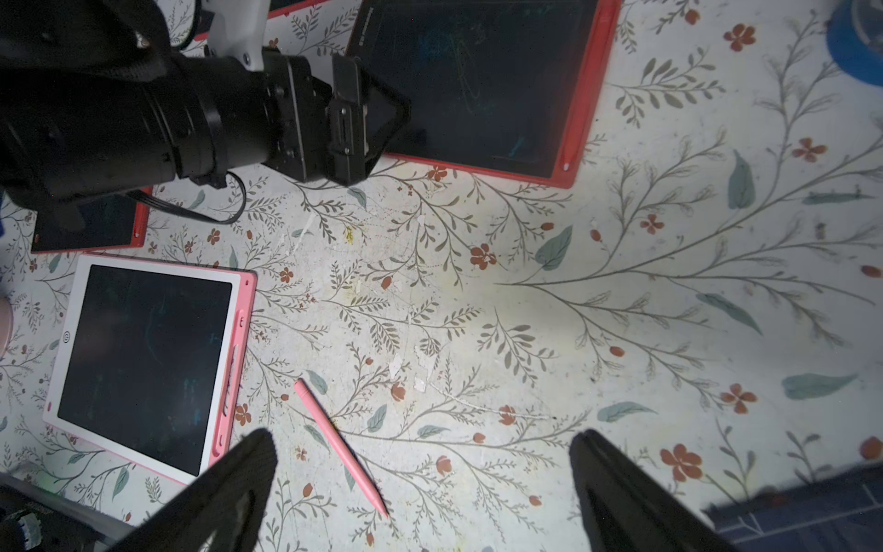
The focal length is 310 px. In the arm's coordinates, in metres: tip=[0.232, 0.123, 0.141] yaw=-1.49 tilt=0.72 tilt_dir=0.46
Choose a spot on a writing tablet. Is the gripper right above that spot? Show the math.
Writing tablet: at (151, 343)
Going straight down, the gripper lands at: (488, 385)
Error right in the image ≈ -0.343 m
Error up in the image ≈ 0.022 m
Image right, in the arm's axes = (cos(yaw), sin(yaw)) = (cos(-1.49), sin(-1.49)) = (0.081, -0.997)
Image up, in the arm's axes = (-sin(yaw), cos(yaw)) = (0.997, 0.081)
Move = error right · image right + error up · image up = -0.343 · (0.081, -0.997) + 0.022 · (0.997, 0.081) = (-0.006, 0.344) m
New position = tip + move = (0.232, 0.123) + (-0.006, 0.344) = (0.226, 0.467) m
Distance to move = √((-0.006)² + 0.344²) = 0.344 m
Lined up (within 0.02 m)? 0.344 ≥ 0.02, so no
